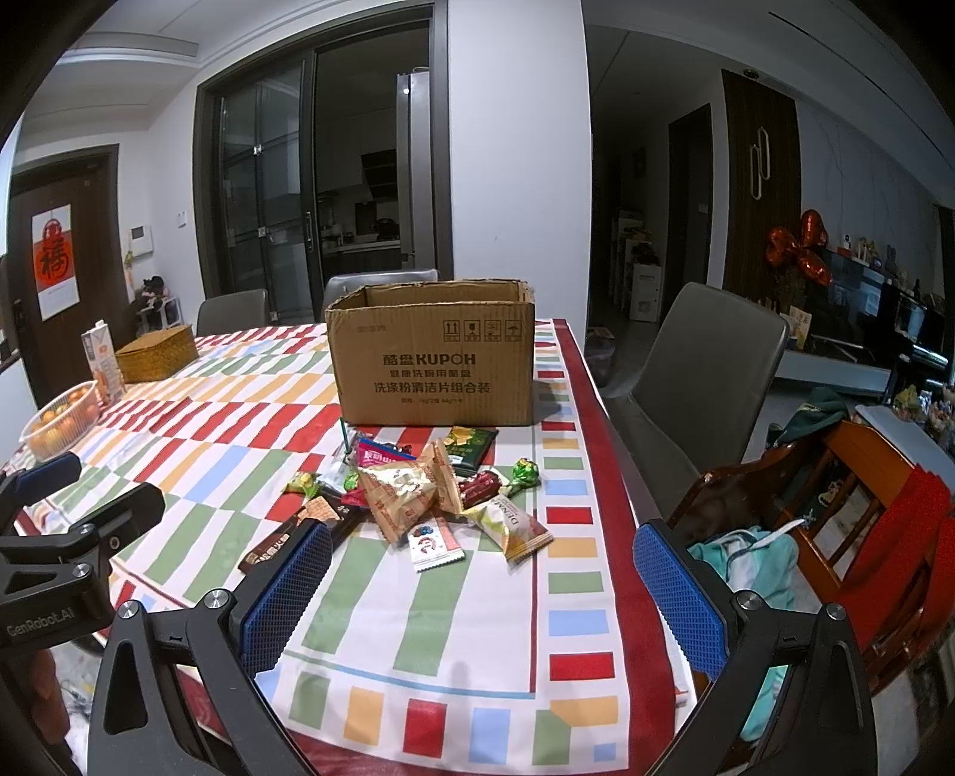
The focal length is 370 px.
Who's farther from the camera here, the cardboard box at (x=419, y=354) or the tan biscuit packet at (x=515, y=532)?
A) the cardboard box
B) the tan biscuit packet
A
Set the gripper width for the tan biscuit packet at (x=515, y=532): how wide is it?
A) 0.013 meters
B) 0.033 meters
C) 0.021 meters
B
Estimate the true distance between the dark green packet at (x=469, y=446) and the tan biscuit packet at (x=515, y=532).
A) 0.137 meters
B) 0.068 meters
A
